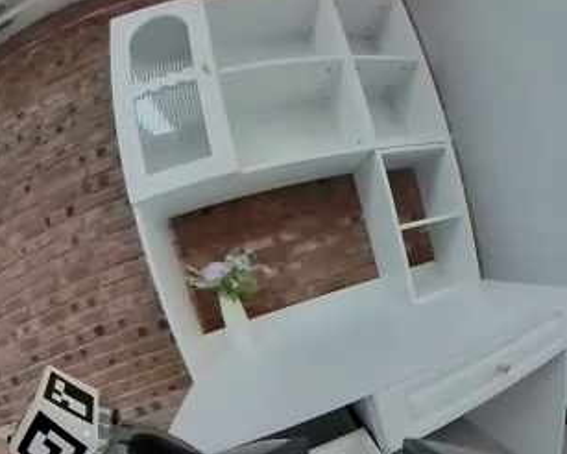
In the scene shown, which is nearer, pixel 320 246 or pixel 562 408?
pixel 562 408

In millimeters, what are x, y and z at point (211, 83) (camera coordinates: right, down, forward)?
(-214, -416, 821)

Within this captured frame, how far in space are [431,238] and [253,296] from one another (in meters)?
0.775

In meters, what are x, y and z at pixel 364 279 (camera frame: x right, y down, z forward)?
(0.339, 0.215, 1.128)

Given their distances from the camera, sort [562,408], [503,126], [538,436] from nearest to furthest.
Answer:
1. [562,408]
2. [538,436]
3. [503,126]

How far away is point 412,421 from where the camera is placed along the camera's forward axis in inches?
16.22

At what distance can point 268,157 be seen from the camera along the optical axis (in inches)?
42.53

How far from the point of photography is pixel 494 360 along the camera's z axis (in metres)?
0.441

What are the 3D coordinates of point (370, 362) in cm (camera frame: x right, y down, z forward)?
(17.8, 28.3, 51.9)

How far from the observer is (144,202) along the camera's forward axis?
0.780 meters

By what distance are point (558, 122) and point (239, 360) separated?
1.319 m

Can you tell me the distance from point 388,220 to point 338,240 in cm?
30.1

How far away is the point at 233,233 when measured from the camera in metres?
1.103

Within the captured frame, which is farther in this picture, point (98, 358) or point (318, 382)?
point (98, 358)

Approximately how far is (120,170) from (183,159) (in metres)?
0.483

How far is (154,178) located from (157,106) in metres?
0.216

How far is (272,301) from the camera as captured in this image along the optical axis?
3.550 feet

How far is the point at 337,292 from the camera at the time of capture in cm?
103.4

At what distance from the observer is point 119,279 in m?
1.044

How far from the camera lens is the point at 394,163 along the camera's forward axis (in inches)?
40.54

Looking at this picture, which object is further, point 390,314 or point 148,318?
point 148,318

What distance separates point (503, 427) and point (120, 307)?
1654 mm

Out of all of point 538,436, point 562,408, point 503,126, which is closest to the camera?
point 562,408
